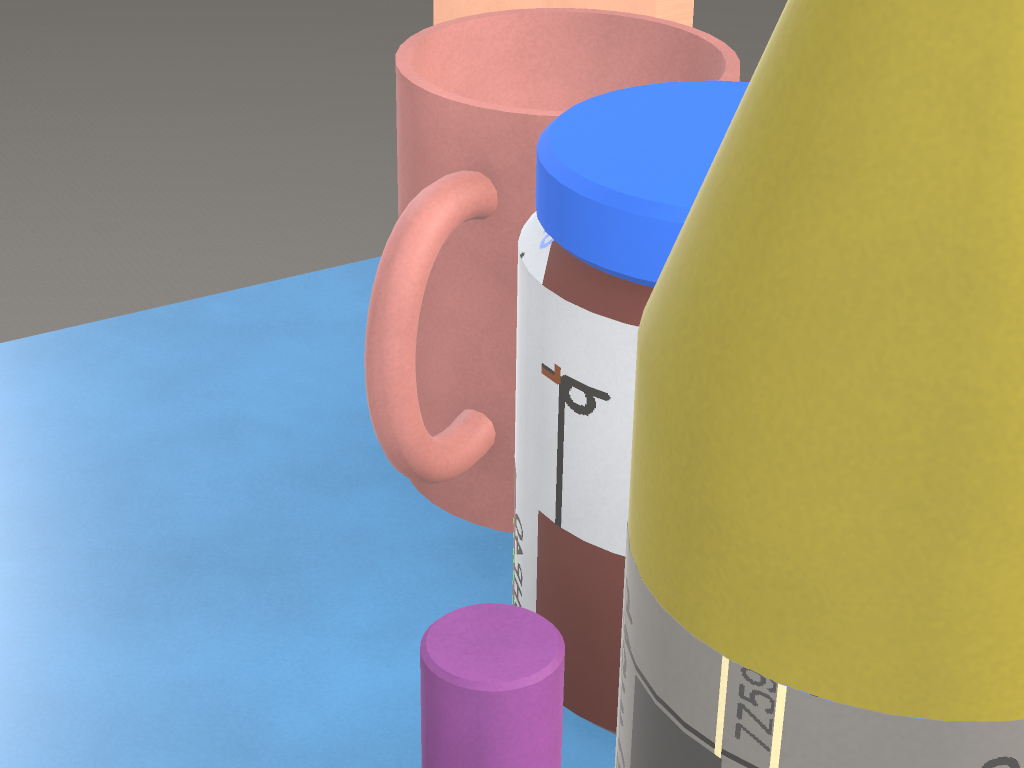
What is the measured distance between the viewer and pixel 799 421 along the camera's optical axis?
16.0cm

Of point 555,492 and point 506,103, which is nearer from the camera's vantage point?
point 555,492

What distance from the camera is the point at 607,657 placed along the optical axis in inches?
12.92

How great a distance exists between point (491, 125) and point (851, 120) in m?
0.210

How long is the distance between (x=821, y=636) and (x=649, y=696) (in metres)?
0.028

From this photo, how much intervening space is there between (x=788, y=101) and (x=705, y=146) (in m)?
0.151

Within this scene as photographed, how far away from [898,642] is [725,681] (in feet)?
0.064

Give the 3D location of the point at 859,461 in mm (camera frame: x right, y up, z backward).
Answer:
(30, -7, -157)

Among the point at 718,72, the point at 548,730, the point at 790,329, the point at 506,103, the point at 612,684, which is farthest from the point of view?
the point at 506,103

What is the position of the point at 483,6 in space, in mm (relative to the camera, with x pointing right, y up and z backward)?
(-33, 431, -2084)

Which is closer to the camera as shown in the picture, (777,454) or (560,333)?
(777,454)

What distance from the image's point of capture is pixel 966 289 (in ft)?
0.502

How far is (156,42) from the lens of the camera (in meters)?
3.604

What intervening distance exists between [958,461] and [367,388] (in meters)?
0.214

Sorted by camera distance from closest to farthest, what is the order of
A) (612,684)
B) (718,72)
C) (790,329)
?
(790,329) < (612,684) < (718,72)

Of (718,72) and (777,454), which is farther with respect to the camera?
(718,72)

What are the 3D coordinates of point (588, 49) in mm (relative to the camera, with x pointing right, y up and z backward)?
(18, 78, -423)

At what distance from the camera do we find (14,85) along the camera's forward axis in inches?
132.57

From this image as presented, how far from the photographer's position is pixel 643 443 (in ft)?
0.594

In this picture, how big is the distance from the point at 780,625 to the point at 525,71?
0.274 meters

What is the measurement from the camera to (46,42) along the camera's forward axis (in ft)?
11.796

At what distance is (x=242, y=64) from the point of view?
11.455ft

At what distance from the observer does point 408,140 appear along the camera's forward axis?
38.2 cm
